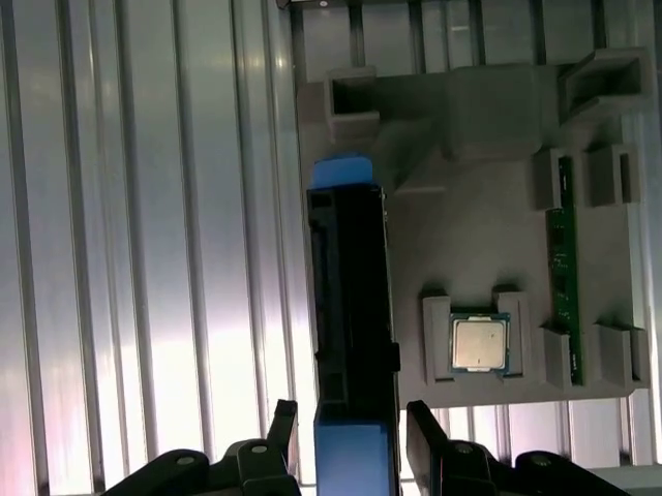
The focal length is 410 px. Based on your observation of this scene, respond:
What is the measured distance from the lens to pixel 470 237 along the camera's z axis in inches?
10.37

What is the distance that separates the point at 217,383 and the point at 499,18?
310mm

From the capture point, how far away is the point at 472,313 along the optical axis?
256 millimetres

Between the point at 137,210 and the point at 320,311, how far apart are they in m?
0.209

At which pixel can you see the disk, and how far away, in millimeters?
[355, 300], 118 millimeters

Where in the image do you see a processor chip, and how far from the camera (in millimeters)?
(479, 344), 251 millimeters

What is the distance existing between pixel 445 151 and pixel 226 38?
16.5 centimetres

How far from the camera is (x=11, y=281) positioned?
28.1 centimetres

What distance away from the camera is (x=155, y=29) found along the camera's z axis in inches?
10.83

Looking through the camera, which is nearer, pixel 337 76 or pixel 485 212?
pixel 337 76

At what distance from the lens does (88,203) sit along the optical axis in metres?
0.278

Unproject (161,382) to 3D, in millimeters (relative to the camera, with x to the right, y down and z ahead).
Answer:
(-116, 89, 279)

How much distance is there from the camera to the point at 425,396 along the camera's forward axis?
26.5 cm

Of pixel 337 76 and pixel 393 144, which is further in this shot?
pixel 393 144

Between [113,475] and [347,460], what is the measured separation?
0.815 ft

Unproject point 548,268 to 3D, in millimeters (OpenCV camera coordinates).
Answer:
(140, 10, 262)

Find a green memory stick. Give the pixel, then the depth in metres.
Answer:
[565,278], 0.245 metres

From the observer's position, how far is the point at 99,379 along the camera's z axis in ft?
0.920

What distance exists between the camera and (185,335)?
278 mm

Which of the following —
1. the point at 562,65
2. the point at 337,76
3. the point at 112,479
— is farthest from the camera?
the point at 112,479
